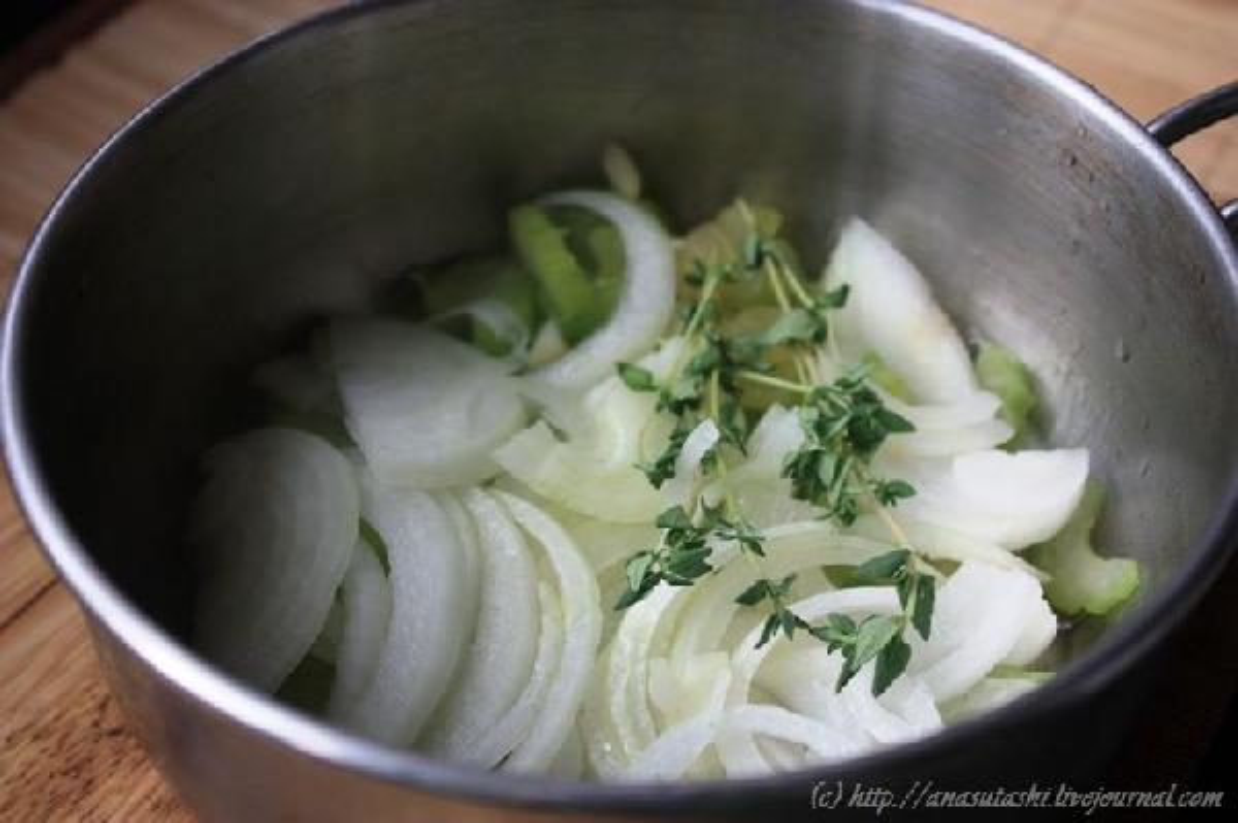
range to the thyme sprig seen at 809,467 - 34.0 centimetres.
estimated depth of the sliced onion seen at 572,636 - 32.5 centimetres.
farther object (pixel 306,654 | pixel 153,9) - Pixel 153,9.
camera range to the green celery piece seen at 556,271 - 38.3 centimetres.
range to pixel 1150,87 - 42.7 centimetres.
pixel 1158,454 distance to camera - 34.8 centimetres.
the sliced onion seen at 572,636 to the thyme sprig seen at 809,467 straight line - 4.5 centimetres.
